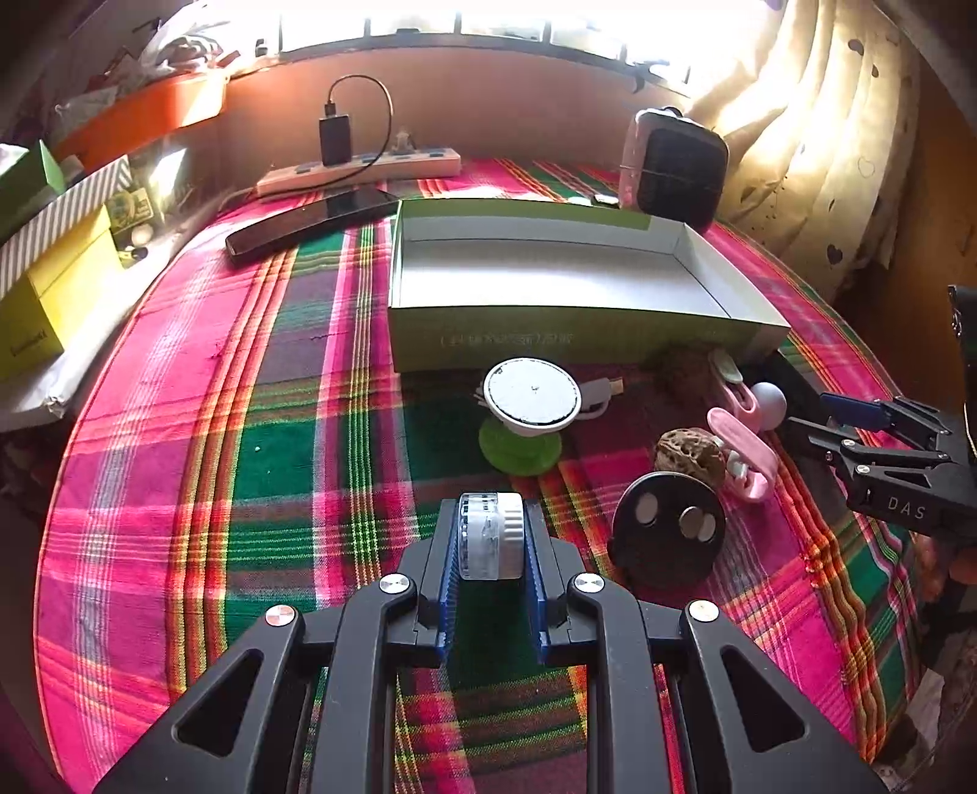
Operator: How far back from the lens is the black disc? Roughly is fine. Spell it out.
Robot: Four inches.
